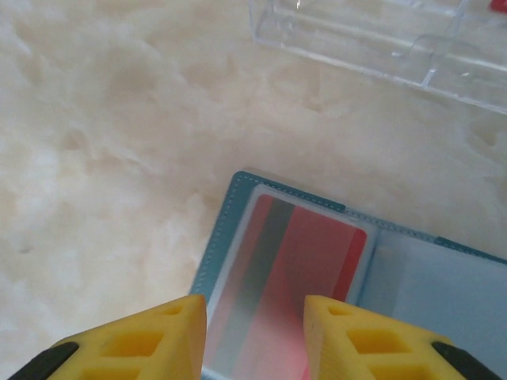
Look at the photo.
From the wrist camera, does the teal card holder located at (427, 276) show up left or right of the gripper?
My answer: right.
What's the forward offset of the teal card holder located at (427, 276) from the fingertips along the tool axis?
The teal card holder located at (427, 276) is 1.4 in ahead.
